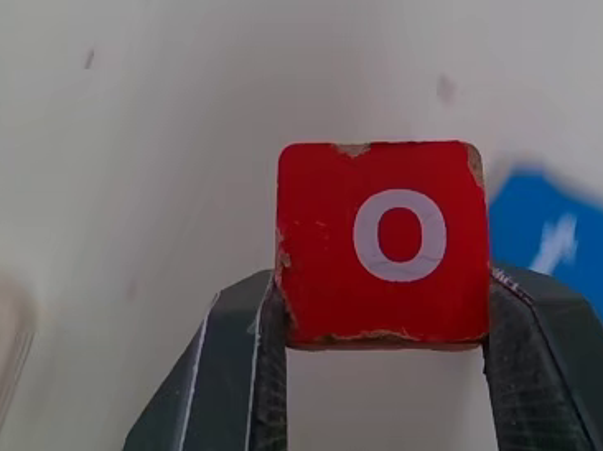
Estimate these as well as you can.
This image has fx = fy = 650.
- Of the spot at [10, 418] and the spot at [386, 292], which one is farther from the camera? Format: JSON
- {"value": "spot at [10, 418]"}
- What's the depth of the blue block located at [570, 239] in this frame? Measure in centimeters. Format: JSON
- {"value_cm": 12.9}
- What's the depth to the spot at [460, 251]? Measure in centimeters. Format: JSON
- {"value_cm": 9.2}
